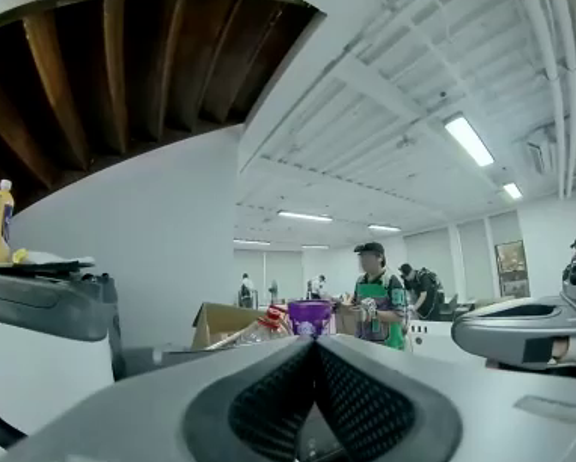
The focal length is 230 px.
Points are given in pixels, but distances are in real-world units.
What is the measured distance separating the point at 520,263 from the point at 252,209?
557.9 cm

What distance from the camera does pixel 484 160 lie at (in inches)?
73.38

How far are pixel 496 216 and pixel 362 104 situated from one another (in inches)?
171.07

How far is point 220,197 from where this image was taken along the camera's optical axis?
1.807 meters

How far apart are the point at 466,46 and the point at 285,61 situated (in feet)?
4.323

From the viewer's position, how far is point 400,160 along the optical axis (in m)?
2.642

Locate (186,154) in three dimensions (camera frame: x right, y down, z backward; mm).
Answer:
(-808, -594, -1686)

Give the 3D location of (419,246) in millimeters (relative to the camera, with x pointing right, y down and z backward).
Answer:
(2999, 377, -4704)

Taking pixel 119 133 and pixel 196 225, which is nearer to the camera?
pixel 119 133

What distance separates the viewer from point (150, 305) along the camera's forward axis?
136.3 centimetres

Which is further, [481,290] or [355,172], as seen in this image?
[481,290]

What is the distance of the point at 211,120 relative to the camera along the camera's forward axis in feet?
5.796

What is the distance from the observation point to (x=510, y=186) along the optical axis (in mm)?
2580

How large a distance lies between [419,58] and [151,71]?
1.749 m

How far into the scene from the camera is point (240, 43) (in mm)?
1077

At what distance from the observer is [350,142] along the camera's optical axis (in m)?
2.394

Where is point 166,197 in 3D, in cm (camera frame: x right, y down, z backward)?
(-88.1, -24.1, -155.9)

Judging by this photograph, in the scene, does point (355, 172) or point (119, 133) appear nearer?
point (119, 133)

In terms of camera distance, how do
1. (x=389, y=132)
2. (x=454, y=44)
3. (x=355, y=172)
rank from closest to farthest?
(x=454, y=44) → (x=389, y=132) → (x=355, y=172)

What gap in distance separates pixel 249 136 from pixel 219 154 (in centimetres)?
32.7

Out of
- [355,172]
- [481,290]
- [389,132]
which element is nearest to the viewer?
[389,132]

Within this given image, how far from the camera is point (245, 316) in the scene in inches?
52.55

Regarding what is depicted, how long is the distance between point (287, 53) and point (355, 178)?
2.228 metres
